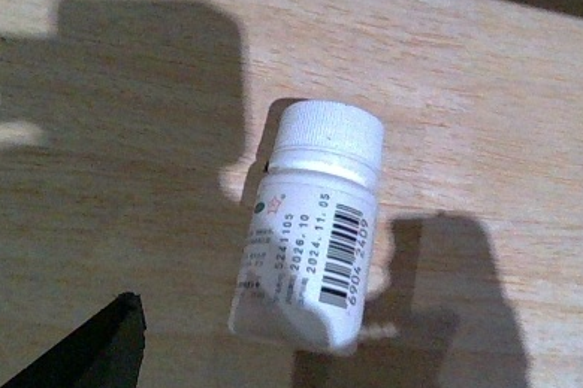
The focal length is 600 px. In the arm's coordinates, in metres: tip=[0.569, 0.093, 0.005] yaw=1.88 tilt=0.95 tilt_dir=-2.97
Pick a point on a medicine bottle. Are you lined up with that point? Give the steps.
Medicine bottle: pixel (311, 227)
Spot straight below the gripper: (344, 340)
Offset right in the picture ≈ -0.009 m
Offset up in the picture ≈ 0.023 m
Picture right, in the arm's axes = (cos(yaw), sin(yaw)) = (cos(1.88), sin(1.88)) = (-0.304, 0.953)
Picture up, in the arm's axes = (-sin(yaw), cos(yaw)) = (-0.953, -0.304)
Move = offset right × picture right + offset up × picture up = -0.009 × (-0.304, 0.953) + 0.023 × (-0.953, -0.304) = (-0.019, -0.016) m
Goal = tip + move = (0.569, 0.093) + (-0.019, -0.016) = (0.550, 0.077) m
Distance to move = √((-0.019)² + (-0.016)²) = 0.025 m
Lined up (within 0.02 m)? 0.025 ≥ 0.02, so no
